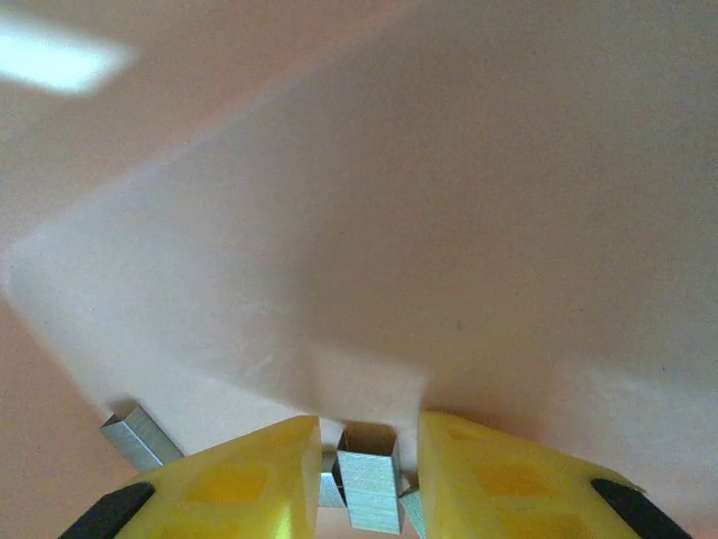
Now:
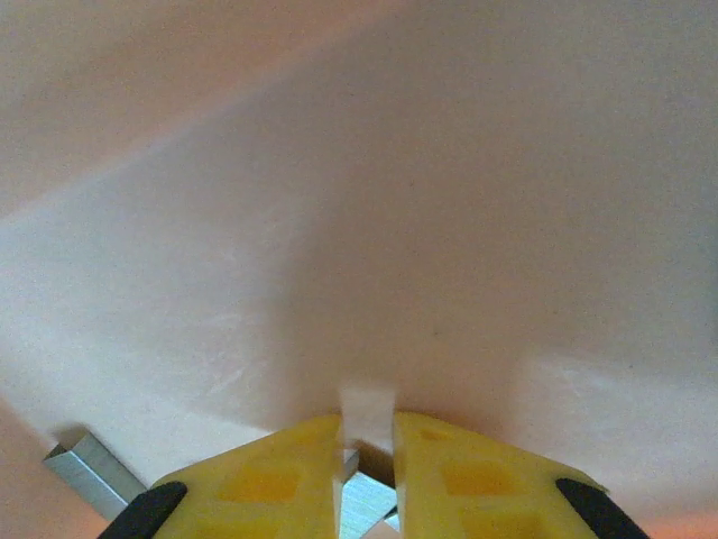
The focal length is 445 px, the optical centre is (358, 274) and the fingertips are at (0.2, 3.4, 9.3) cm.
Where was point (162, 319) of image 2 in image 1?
[201, 304]
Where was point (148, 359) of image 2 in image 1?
[189, 342]
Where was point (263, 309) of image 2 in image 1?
[288, 298]
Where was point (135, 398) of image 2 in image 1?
[178, 376]
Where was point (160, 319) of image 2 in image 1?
[200, 304]
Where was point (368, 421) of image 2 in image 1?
[393, 411]
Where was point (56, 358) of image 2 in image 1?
[110, 337]
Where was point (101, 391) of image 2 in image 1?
[148, 370]
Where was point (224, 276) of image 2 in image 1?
[256, 265]
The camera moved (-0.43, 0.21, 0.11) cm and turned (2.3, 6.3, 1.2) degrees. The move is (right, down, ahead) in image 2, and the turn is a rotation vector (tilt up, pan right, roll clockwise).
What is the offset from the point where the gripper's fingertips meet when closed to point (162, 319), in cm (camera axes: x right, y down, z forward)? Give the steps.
Same point in image 1: (201, 304)
Lens distortion: small
Corrected for the turn = (201, 304) rotated by (-2.3, -6.3, -1.2) degrees = (144, 328)
Shift in x = 144 - 162 = -18 px
Pixels from centre = 144 - 358 = -214 px
Depth = (focal length · move right - pixels from centre · move ahead) / shift = (445 · (-0.43) - (-214) · 0.11) / (-18) = (-191.35 - (-23.54)) / (-18) = -167.81 / (-18) = 9.3 cm
Right of the camera = (x - centre x) · depth / focal length = (162 - 358) · 9.3 / 445 = -4.1 cm
Down from the camera = (y - centre y) · depth / focal length = (319 - 274) · 9.3 / 445 = 0.9 cm
Offset = (right, down, depth) - fingertips = (-4.1, 0.9, 9.3) - (0.2, 3.4, 9.3) = (-4.3, -2.5, 0.0) cm
Is that point where the fingertips would close? no
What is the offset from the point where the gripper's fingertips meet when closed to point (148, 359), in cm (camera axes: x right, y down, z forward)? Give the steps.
Same point in image 1: (189, 342)
Lens distortion: small
Corrected for the turn = (189, 342) rotated by (-2.3, -6.3, -1.2) degrees = (131, 369)
Shift in x = 131 - 148 = -17 px
Pixels from centre = 131 - 358 = -227 px
Depth = (focal length · move right - pixels from centre · move ahead) / shift = (445 · (-0.43) - (-227) · 0.11) / (-17) = (-191.35 - (-24.97)) / (-17) = -166.38 / (-17) = 9.8 cm
Right of the camera = (x - centre x) · depth / focal length = (148 - 358) · 9.8 / 445 = -4.6 cm
Down from the camera = (y - centre y) · depth / focal length = (359 - 274) · 9.8 / 445 = 1.9 cm
Offset = (right, down, depth) - fingertips = (-4.6, 1.9, 9.8) - (0.2, 3.4, 9.3) = (-4.8, -1.5, 0.5) cm
Is that point where the fingertips would close? maybe
